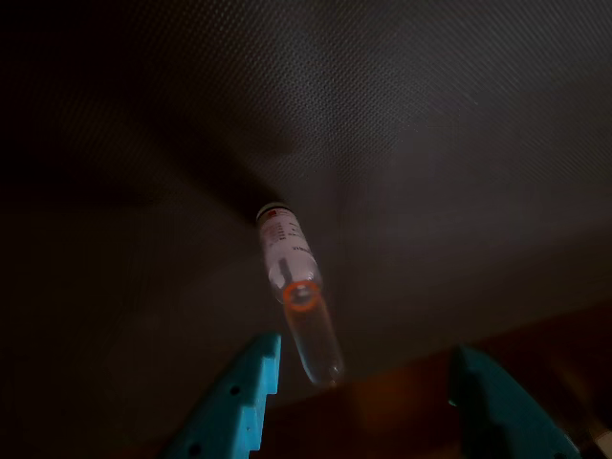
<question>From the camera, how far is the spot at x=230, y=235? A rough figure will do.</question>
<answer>approx. 6 inches</answer>
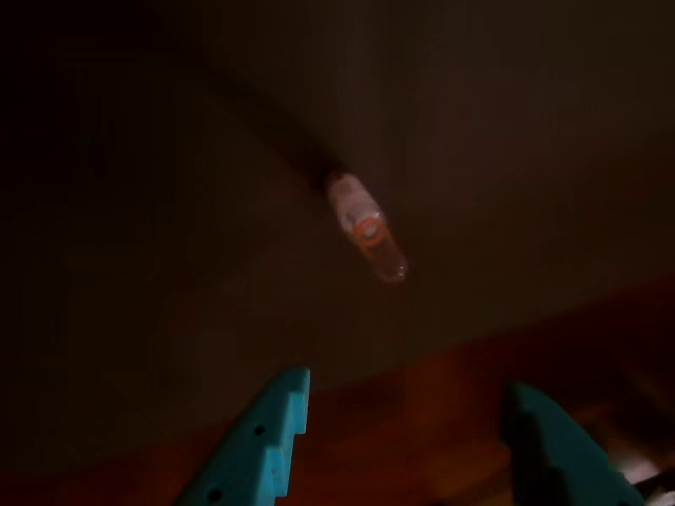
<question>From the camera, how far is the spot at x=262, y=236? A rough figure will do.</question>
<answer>approx. 6 inches</answer>
